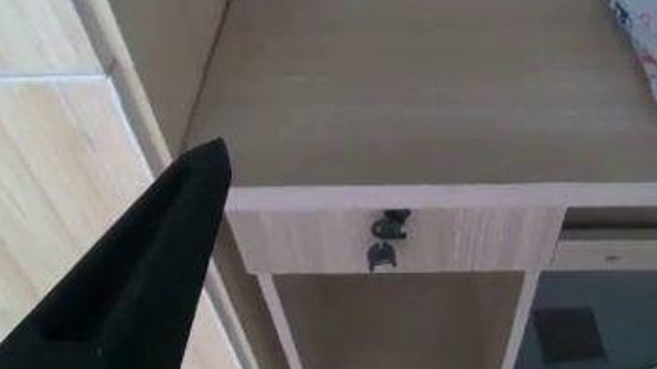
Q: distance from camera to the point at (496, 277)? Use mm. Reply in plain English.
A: About 783 millimeters.
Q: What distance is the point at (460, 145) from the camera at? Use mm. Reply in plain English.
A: Roughly 486 millimeters.
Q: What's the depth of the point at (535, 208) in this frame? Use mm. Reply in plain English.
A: 492 millimeters or so.
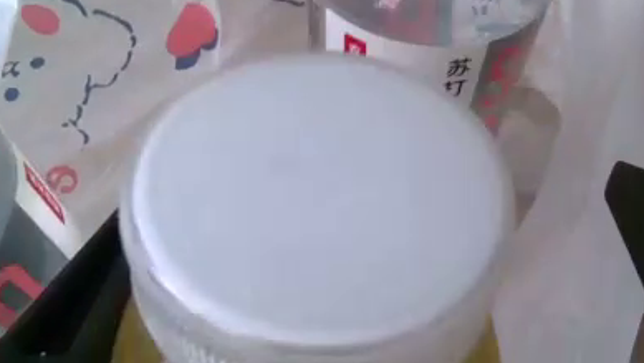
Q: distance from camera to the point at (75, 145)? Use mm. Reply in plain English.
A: About 192 millimeters.
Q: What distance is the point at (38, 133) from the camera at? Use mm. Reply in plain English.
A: Roughly 181 millimeters.
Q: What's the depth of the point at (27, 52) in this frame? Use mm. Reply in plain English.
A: 166 millimeters or so.
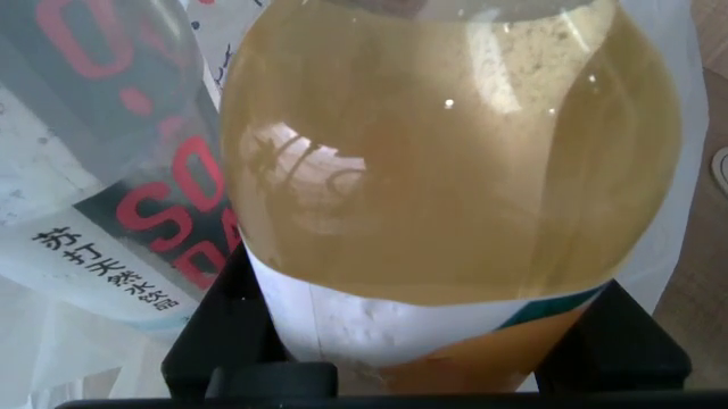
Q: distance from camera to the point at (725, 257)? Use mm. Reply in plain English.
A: About 186 millimeters.
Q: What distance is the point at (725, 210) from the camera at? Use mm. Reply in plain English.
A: Roughly 201 millimeters.
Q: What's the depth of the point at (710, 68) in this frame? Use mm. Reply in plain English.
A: 263 millimeters or so.
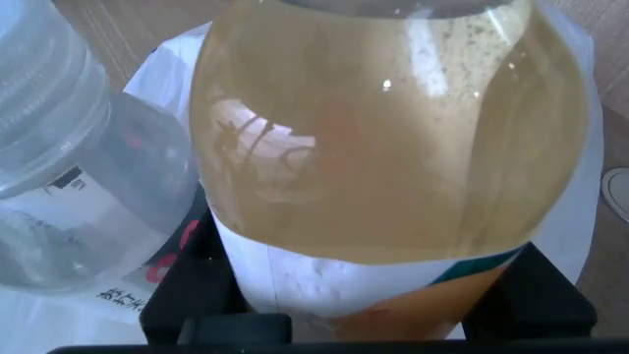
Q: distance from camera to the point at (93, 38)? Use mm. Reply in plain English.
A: About 329 millimeters.
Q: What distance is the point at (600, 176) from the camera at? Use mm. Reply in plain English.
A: Roughly 242 millimeters.
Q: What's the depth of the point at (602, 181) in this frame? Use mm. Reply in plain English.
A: 240 millimeters or so.
